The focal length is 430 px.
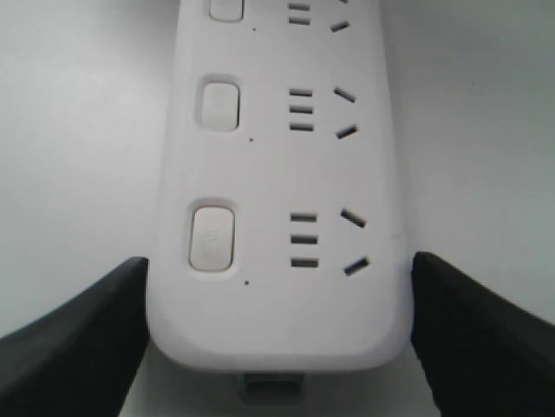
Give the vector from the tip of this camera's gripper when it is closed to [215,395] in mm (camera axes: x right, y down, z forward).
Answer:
(-19, 27, 3)

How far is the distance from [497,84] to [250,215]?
12.7 cm

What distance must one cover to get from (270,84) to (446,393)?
0.093 metres

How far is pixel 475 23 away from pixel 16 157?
0.189 m

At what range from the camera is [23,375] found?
64 mm

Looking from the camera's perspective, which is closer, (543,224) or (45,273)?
(45,273)

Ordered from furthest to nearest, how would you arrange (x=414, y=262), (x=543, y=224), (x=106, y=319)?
(x=543, y=224) → (x=414, y=262) → (x=106, y=319)

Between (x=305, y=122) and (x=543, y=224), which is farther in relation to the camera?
(x=543, y=224)

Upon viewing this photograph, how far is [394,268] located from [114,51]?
0.421 ft

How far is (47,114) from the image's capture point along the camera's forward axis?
151mm

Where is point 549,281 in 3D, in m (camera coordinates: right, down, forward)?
(0.093, 0.031, 0.146)

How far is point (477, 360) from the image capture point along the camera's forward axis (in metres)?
0.087

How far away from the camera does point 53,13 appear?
0.167m

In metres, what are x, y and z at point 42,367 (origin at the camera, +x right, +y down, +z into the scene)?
(-0.037, 0.028, 0.068)

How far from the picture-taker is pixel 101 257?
0.440ft

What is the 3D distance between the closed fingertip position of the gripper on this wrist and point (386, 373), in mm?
41

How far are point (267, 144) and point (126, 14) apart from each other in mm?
95

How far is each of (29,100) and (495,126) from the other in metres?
0.174

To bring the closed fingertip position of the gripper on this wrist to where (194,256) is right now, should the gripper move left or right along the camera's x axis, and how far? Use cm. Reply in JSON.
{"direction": "left", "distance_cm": 2.2}

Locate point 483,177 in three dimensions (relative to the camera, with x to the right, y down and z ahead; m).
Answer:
(0.077, -0.004, 0.159)

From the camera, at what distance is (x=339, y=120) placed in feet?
0.413

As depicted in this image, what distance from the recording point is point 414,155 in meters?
0.160

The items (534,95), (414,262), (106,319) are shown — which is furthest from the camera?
(534,95)

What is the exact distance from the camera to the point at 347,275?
0.358ft

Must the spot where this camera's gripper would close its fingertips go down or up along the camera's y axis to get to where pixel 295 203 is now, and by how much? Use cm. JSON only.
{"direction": "up", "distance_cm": 2.8}

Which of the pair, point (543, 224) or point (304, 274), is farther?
point (543, 224)

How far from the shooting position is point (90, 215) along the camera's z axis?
13.9 centimetres
